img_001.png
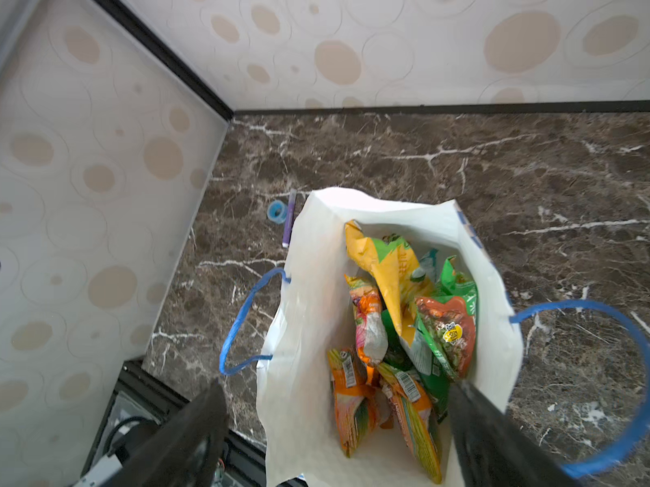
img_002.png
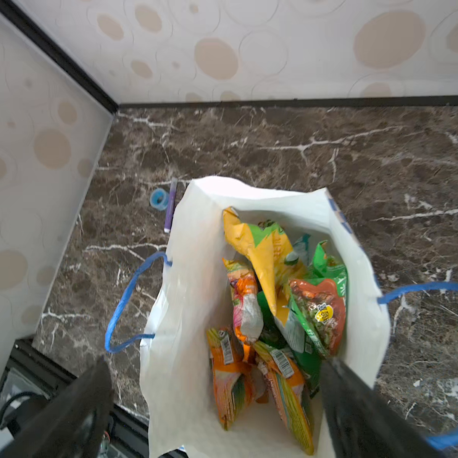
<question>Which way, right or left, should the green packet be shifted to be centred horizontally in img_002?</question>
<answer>left</answer>
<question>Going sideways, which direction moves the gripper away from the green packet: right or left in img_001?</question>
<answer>left</answer>
